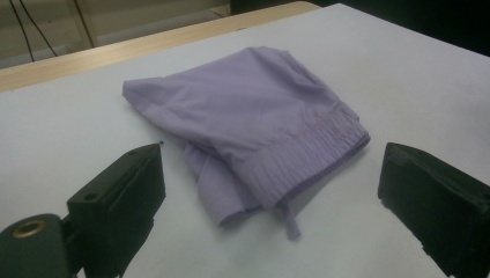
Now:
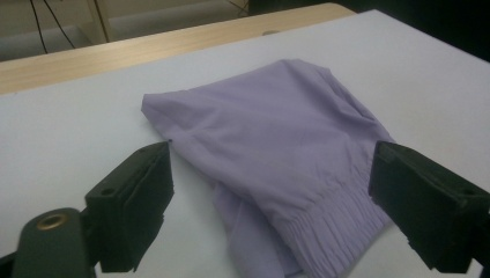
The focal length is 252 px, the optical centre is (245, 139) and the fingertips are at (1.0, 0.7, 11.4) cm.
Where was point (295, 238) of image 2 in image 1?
[248, 172]
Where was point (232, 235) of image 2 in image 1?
[200, 181]
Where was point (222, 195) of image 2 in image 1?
[191, 151]
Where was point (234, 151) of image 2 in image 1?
[199, 115]
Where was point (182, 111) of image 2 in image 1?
[157, 92]
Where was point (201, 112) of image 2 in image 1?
[173, 90]
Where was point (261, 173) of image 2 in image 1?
[221, 128]
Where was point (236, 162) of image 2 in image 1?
[201, 123]
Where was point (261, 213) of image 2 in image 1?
[224, 162]
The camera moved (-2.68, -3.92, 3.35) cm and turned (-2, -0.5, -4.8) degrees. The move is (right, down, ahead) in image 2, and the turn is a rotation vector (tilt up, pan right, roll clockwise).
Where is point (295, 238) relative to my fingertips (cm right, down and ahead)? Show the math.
Same point in image 1: (248, 172)
Lens distortion: small
With the camera's turn undone = (248, 172) rotated by (2, 0.5, 4.8) degrees = (248, 163)
Disparity in y = 163 - 238 = -75 px
Pixels from centre = 163 - 139 = 24 px
Depth = (focal length * move down - pixels from centre * move ahead) / disparity = (252 * (-3.92) - 24 * 3.35) / (-75) = (-987.84 - 80.4) / (-75) = -1068.24 / (-75) = 14.2 cm
Right of the camera = (x - centre x) * depth / focal length = (295 - 245) * 14.2 / 252 = 2.8 cm
Down from the camera = (y - centre y) * depth / focal length = (238 - 139) * 14.2 / 252 = 5.6 cm
Offset = (right, down, depth) - fingertips = (2.8, 5.6, 14.2) - (1.0, 0.7, 11.4) = (1.8, 4.9, 2.8) cm
Between the fingers? no
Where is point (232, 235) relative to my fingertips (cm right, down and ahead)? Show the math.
Same point in image 1: (200, 181)
Lens distortion: small
With the camera's turn undone = (200, 181) rotated by (2, 0.5, 4.8) degrees = (200, 168)
Disparity in y = 168 - 235 = -67 px
Pixels from centre = 168 - 139 = 29 px
Depth = (focal length * move down - pixels from centre * move ahead) / disparity = (252 * (-3.92) - 29 * 3.35) / (-67) = (-987.84 - 97.15) / (-67) = -1084.99 / (-67) = 16.2 cm
Right of the camera = (x - centre x) * depth / focal length = (232 - 245) * 16.2 / 252 = -0.8 cm
Down from the camera = (y - centre y) * depth / focal length = (235 - 139) * 16.2 / 252 = 6.2 cm
Offset = (right, down, depth) - fingertips = (-0.8, 6.2, 16.2) - (1.0, 0.7, 11.4) = (-1.8, 5.5, 4.8) cm
Between the fingers? no
